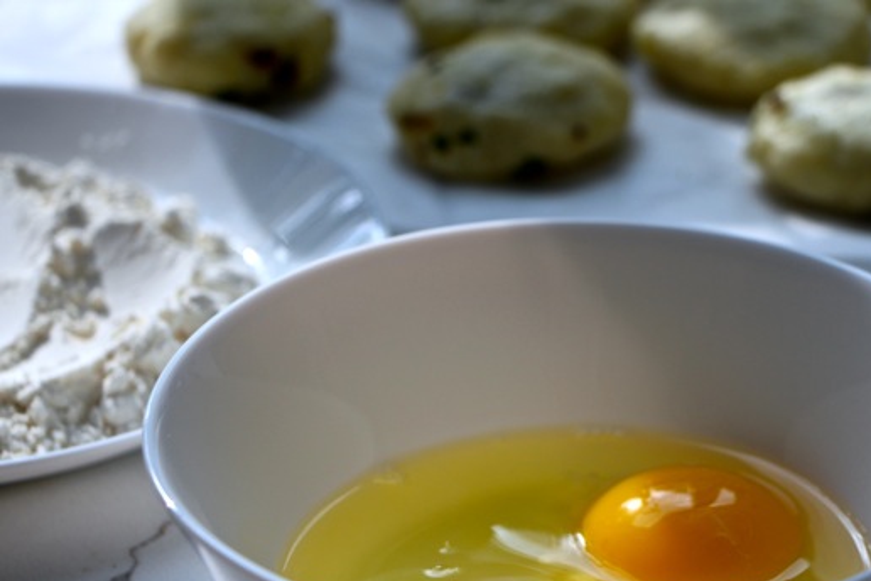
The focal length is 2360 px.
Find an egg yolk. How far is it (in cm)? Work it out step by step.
Location: (694, 532)
Edge pixels: (583, 526), (804, 539)
Size in the image = √((804 − 583)² + (539 − 526)²) = 221 px
True size ≈ 4.1 cm
Depth = focal length × true size / size in the image = 2360 × 4.1 / 221 = 43.8 cm
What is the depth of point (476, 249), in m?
0.477
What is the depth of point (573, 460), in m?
0.472
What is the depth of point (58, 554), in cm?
47.0
